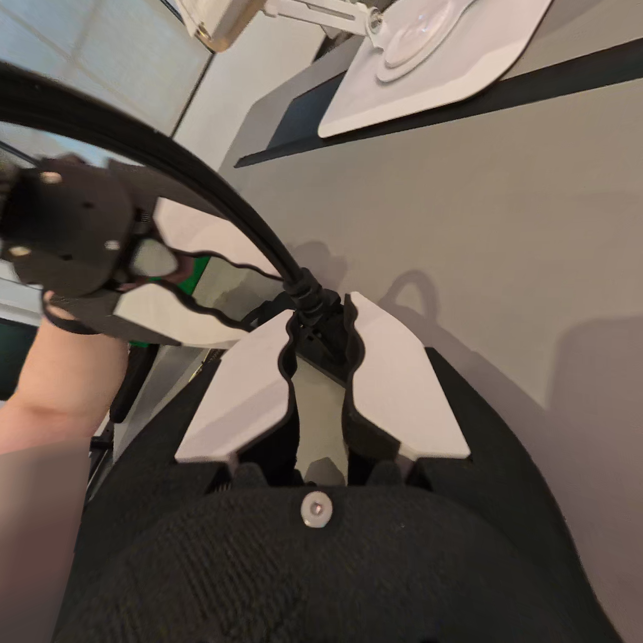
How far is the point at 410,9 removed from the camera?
27.4 cm

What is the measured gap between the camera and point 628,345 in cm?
9.9

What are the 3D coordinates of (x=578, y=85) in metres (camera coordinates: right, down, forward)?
(0.135, -0.124, 0.142)

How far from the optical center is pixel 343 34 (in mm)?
2503

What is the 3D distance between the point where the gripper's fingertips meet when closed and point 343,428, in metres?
0.08

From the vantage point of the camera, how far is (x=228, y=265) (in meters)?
0.40

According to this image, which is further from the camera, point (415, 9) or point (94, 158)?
point (94, 158)

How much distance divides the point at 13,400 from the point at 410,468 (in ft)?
1.35

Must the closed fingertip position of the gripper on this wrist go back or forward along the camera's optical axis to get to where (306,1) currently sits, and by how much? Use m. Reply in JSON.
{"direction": "forward", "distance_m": 0.106}

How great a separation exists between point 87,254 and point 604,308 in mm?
246

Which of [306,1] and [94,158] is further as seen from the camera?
[94,158]

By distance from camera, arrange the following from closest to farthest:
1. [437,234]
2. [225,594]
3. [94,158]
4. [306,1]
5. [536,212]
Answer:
1. [225,594]
2. [536,212]
3. [437,234]
4. [306,1]
5. [94,158]

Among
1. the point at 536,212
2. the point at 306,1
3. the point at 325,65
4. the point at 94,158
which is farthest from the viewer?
the point at 94,158

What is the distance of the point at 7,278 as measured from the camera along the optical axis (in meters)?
2.07

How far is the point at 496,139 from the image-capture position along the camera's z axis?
6.48 inches

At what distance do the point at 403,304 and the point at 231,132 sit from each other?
10.092 feet

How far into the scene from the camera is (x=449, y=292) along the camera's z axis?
6.01 inches

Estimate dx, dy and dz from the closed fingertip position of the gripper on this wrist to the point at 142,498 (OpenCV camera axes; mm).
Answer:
(-36, 43, -90)

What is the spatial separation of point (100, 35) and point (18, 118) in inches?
126.01

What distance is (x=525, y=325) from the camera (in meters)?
0.12

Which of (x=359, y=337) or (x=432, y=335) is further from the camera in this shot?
(x=432, y=335)

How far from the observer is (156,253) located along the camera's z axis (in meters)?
0.18

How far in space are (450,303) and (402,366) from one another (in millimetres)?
79

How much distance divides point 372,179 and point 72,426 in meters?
0.41

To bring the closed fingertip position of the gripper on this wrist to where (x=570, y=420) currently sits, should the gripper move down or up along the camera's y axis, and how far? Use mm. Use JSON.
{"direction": "down", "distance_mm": 44}

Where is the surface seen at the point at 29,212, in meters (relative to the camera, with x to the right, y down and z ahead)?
(-0.153, -0.057, 0.141)

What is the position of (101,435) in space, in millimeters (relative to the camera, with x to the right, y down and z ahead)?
(-1220, 634, 1496)
